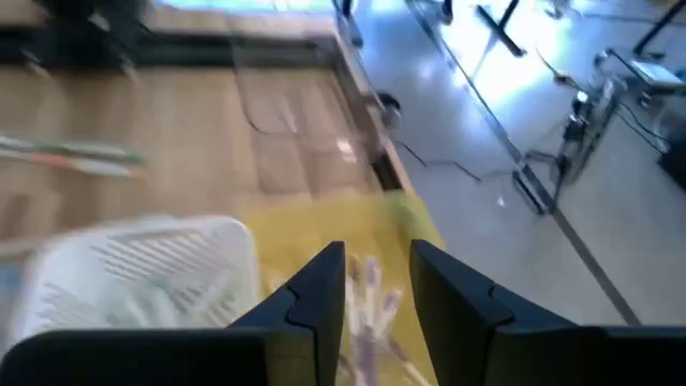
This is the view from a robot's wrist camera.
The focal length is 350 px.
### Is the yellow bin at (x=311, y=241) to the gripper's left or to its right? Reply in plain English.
In the photo, the yellow bin at (x=311, y=241) is found to the left of the gripper.

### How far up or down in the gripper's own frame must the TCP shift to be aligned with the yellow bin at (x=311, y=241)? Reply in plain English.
For the arm to point straight at the yellow bin at (x=311, y=241), its up/down shift in the end effector's frame is 132 millimeters down.

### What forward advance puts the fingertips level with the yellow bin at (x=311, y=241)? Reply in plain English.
Measured along the approach axis, the fingertips are short of the yellow bin at (x=311, y=241) by 247 millimeters.

